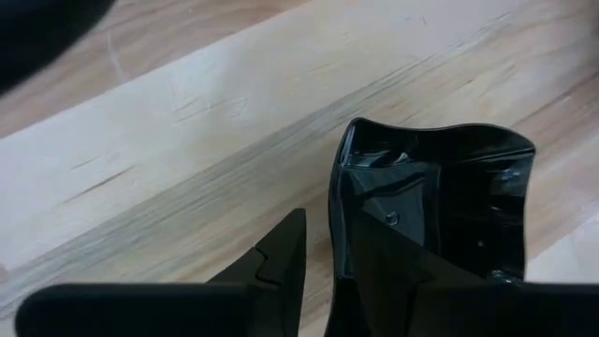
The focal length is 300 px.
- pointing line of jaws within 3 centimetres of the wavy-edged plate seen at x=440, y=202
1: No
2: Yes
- 1
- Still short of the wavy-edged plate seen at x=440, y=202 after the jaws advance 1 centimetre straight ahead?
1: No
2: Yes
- 2
